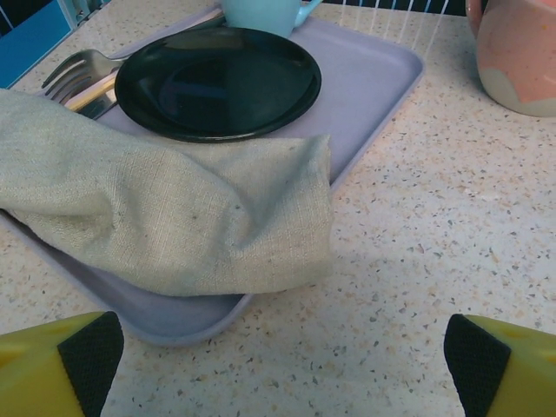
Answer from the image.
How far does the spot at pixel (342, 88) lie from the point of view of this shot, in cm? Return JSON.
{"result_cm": 28.0}

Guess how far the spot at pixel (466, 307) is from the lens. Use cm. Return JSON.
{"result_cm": 16.9}

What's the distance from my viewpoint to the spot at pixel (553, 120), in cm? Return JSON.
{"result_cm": 26.6}

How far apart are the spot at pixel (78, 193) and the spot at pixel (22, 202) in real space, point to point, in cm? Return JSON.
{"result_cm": 3.1}

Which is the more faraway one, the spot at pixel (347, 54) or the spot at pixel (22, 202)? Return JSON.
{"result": "spot at pixel (347, 54)"}

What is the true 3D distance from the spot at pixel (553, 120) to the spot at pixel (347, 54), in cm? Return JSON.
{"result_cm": 17.9}

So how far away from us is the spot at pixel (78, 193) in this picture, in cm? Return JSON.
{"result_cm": 15.8}

